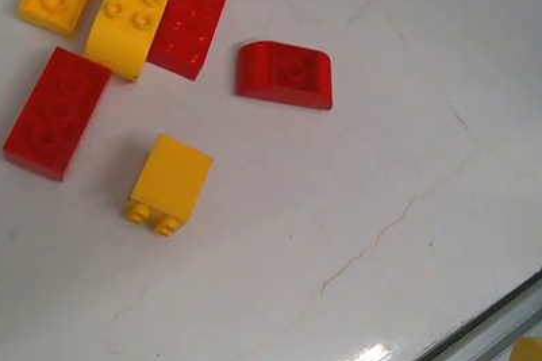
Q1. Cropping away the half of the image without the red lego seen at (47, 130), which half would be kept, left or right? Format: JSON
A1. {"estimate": "left"}

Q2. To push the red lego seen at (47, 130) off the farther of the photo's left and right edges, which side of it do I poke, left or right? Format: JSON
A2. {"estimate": "left"}

